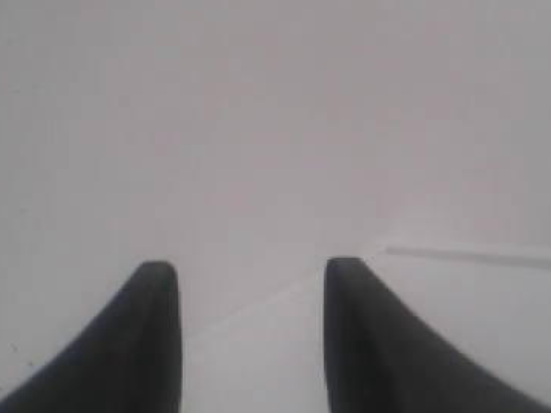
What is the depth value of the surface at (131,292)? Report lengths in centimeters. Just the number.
10.3
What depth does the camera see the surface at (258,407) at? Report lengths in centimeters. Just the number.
42.2
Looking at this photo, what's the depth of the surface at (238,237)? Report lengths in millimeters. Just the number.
507
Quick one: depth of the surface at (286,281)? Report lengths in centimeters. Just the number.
53.3
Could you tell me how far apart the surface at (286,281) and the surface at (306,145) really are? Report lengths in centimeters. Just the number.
9.6
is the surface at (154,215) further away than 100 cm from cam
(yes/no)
no
